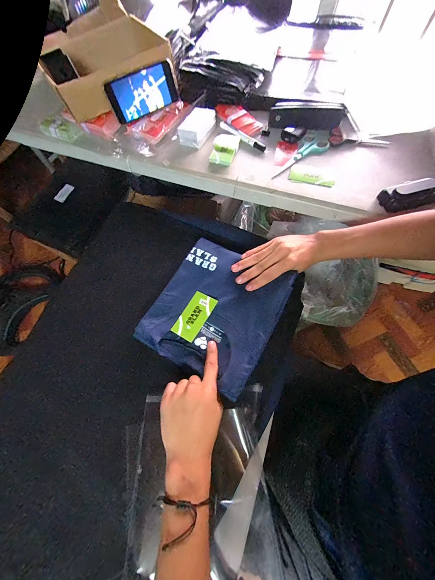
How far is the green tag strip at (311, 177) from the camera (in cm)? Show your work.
Opposite edges: (288, 174), (335, 182)
Physical size across the line of sight ≈ 10.1 cm
Size in pixels = √((335 - 288)² + (182 - 174)²) = 48 px
Focal length ≈ 220 px
Depth = focal length · physical size / size in pixels = 220 · 10.1 / 48 = 46.3 cm
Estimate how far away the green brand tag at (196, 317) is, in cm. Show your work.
Opposite edges: (207, 295), (180, 337)
Physical size across the line of sight ≈ 9.2 cm
Size in pixels = √((207 - 180)² + (337 - 295)²) = 50 px
Depth = focal length · physical size / size in pixels = 220 · 9.2 / 50 = 40.5 cm
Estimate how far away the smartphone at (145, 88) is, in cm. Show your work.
Opposite edges: (110, 105), (174, 80)
Physical size across the line of sight ≈ 16.0 cm
Size in pixels = √((174 - 110)² + (105 - 80)²) = 69 px
Depth = focal length · physical size / size in pixels = 220 · 16.0 / 69 = 51.0 cm
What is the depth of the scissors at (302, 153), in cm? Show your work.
Opposite edges: (271, 178), (329, 147)
Physical size across the line of sight ≈ 14.7 cm
Size in pixels = √((329 - 271)² + (178 - 147)²) = 66 px
Depth = focal length · physical size / size in pixels = 220 · 14.7 / 66 = 49.0 cm
